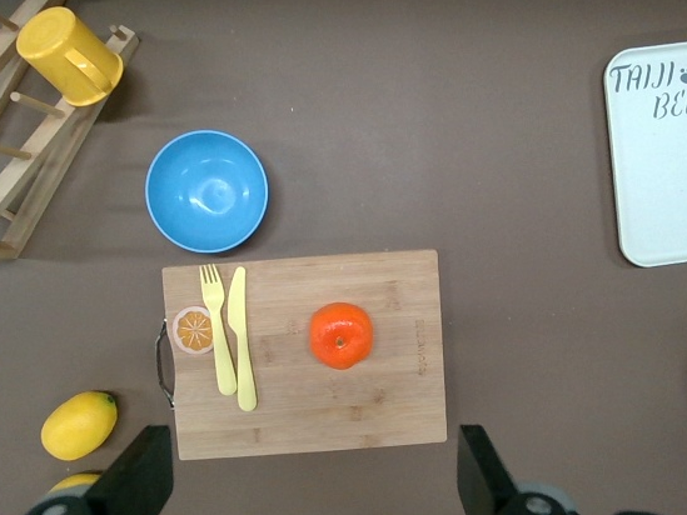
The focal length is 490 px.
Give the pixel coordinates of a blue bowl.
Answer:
(207, 190)

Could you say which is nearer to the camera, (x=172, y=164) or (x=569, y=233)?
(x=172, y=164)

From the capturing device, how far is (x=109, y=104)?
579mm

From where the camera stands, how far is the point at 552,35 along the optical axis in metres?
0.582

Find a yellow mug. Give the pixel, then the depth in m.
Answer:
[66, 55], 0.466 m

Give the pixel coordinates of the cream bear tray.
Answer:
(681, 185)

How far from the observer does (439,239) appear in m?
0.594

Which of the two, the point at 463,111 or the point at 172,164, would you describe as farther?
the point at 463,111

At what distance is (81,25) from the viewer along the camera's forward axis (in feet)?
1.577

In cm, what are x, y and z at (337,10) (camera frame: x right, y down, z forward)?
(-0.8, -29.7, 57.7)

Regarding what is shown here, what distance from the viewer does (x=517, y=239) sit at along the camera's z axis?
23.43 inches

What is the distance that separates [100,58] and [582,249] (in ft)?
1.932

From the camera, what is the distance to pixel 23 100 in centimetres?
46.4

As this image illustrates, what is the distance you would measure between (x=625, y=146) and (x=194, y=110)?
1.729 feet

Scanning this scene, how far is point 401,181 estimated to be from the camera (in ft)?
1.934

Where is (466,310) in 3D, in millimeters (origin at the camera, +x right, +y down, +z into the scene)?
(152, 66, 599)

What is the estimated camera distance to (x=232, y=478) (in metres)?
0.606

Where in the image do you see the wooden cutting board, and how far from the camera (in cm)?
[381, 410], 59.0 cm

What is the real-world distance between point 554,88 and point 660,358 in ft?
1.193

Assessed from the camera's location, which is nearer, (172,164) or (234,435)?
(172,164)

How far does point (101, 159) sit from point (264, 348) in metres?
0.301
